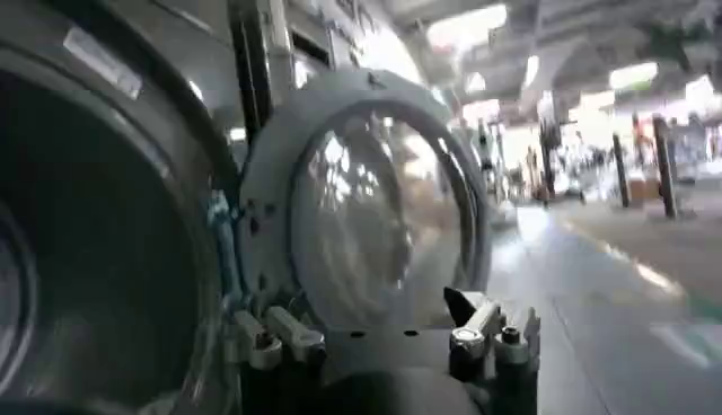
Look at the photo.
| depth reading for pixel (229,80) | 597 mm |
